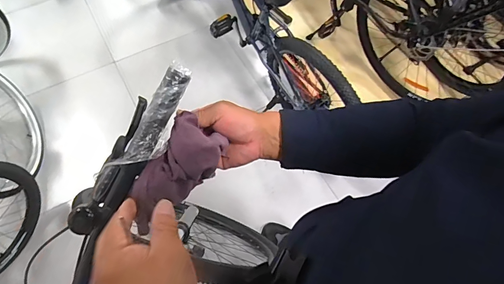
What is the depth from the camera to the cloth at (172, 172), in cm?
44.6
